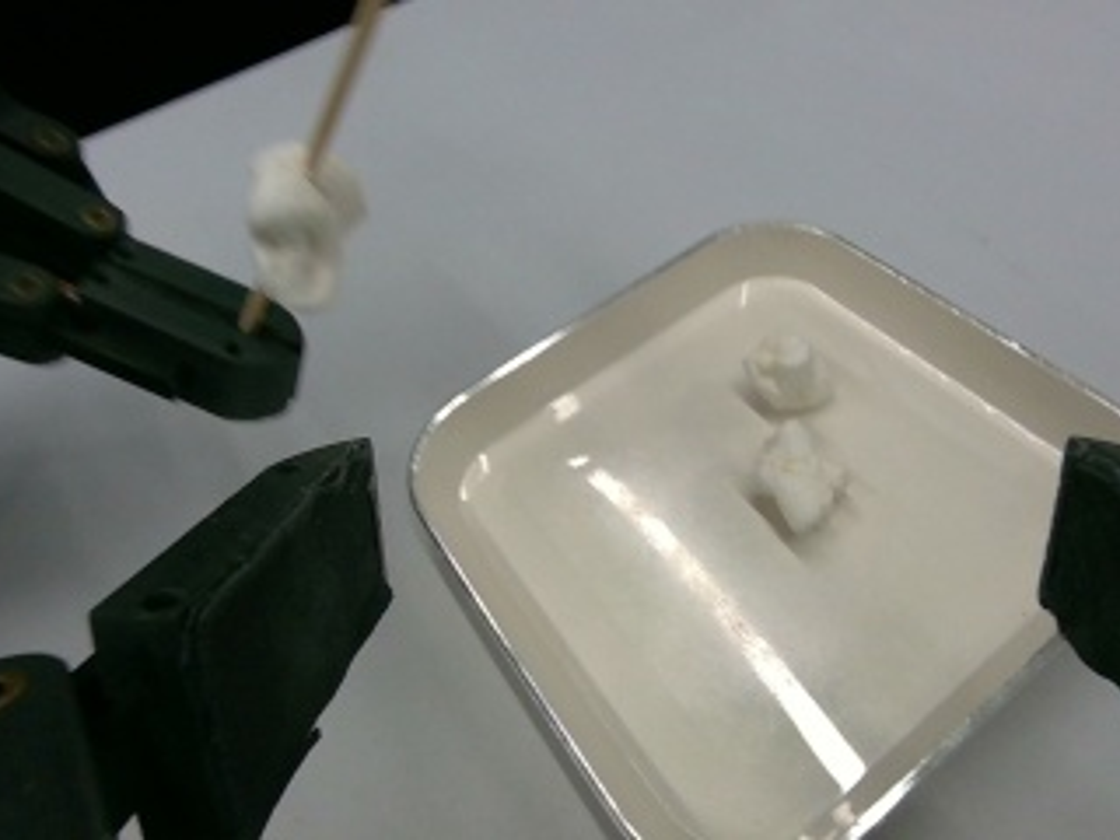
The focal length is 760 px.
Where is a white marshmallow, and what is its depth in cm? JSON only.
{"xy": [306, 211], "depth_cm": 11.3}
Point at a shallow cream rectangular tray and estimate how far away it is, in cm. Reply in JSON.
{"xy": [754, 666], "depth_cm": 17.5}
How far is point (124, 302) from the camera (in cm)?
14.4
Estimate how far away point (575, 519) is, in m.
0.21
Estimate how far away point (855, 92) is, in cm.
32.0
